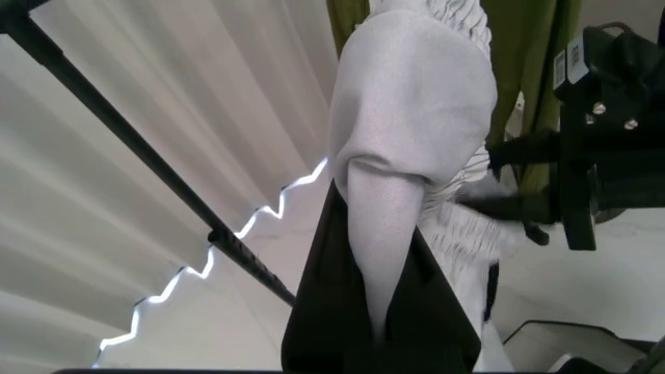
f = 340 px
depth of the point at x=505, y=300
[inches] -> It's 41.6 inches away.
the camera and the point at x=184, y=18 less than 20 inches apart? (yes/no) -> no
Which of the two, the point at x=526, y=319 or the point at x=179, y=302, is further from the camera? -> The point at x=179, y=302 is further away.
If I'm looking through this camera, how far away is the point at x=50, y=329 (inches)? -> Depth: 47.4 inches.
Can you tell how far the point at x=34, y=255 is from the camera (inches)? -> Close to 42.5 inches.
